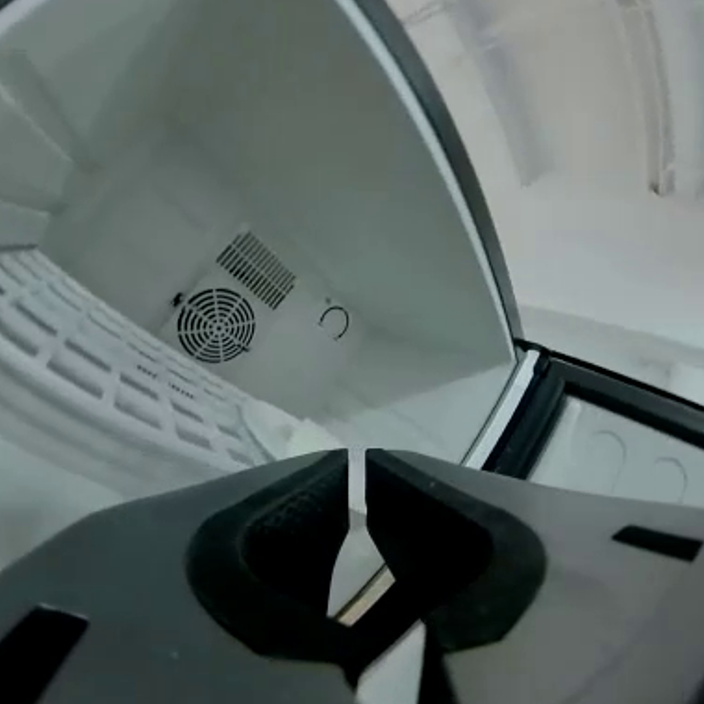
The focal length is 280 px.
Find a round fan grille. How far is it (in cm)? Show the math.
Position in the image: (212, 328)
Edge pixels: (176, 326), (254, 326)
Apparent size = 254 - 176 = 78 px
Real size ~ 8.0 cm
Distance = focal length * real size / apparent size = 280 * 8.0 / 78 = 28.7 cm
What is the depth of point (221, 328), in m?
0.27
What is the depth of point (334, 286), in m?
0.35
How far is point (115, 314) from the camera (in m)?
0.20
